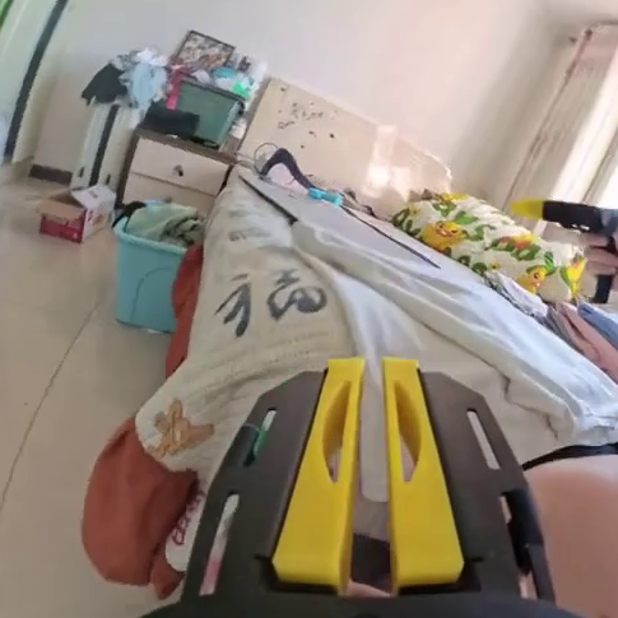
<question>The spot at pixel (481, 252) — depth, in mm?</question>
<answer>1879 mm</answer>
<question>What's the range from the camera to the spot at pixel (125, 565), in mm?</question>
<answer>329 mm</answer>
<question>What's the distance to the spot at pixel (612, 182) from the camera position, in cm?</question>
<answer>214.6 cm</answer>
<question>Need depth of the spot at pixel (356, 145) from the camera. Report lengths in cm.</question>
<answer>275.3 cm</answer>
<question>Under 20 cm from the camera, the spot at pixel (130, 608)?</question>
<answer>no</answer>
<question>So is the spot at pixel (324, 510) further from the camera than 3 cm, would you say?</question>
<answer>yes</answer>
